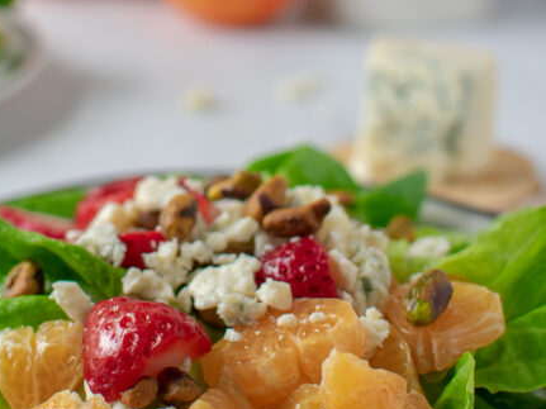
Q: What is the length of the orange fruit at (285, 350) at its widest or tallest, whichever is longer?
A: 4.5 cm
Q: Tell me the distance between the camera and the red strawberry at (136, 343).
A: 49.8 cm
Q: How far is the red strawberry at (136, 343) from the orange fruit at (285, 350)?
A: 4.2 cm
